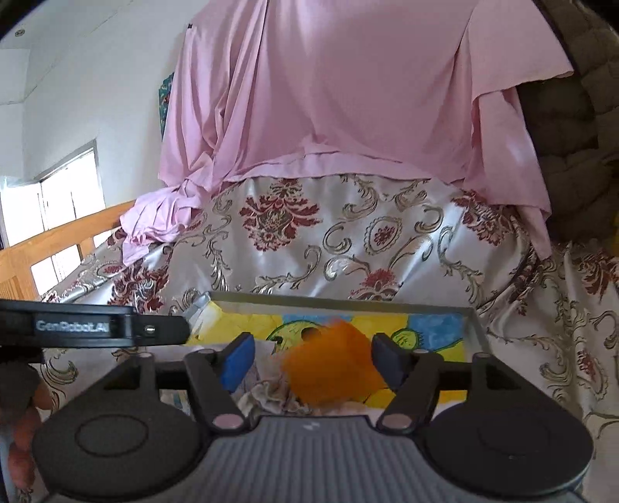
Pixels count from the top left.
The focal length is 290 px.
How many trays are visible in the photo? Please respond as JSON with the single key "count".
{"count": 1}
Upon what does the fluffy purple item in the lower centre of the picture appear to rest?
The fluffy item is orange, not purple.
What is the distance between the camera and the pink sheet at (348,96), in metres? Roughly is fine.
0.71 m
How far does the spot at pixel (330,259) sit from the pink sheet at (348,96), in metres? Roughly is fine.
0.56 m
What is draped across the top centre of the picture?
A pink cloth
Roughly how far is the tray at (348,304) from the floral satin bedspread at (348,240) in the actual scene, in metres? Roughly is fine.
0.12 m
